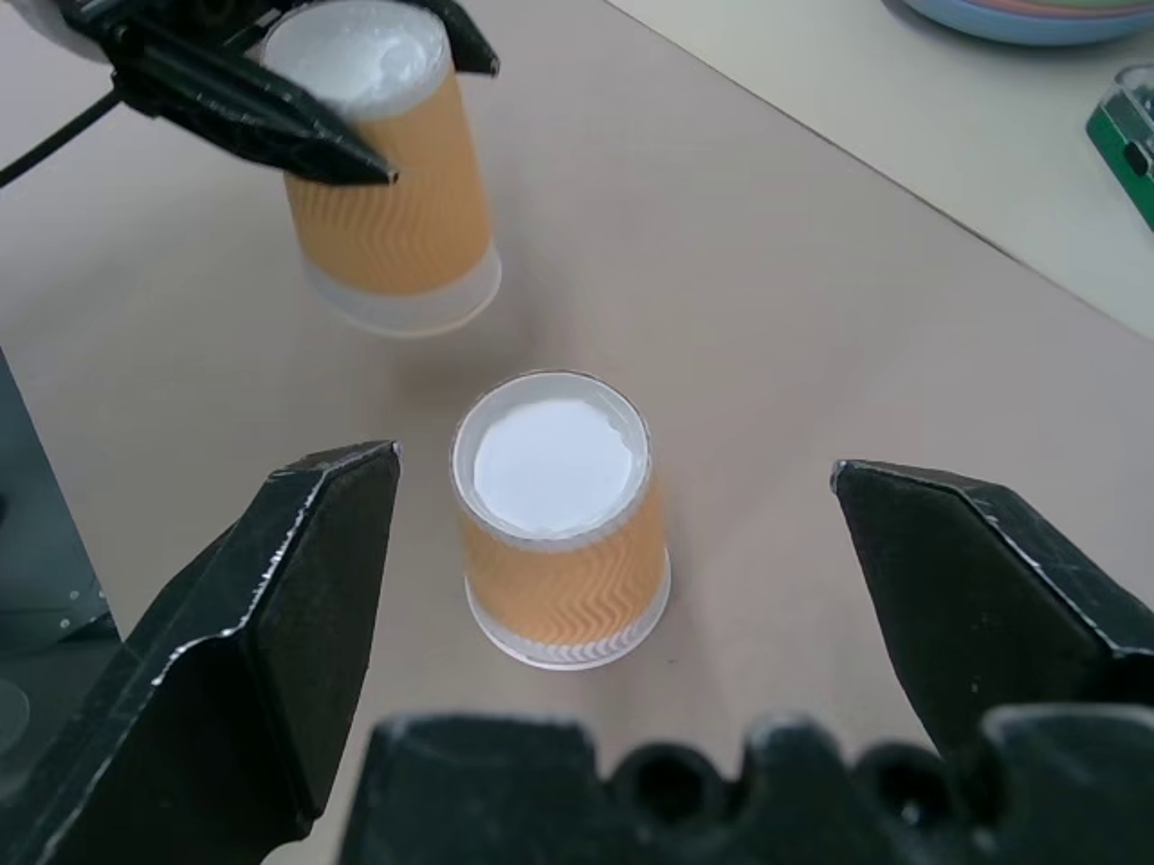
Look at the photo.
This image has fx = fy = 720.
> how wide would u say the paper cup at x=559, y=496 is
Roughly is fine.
54 mm
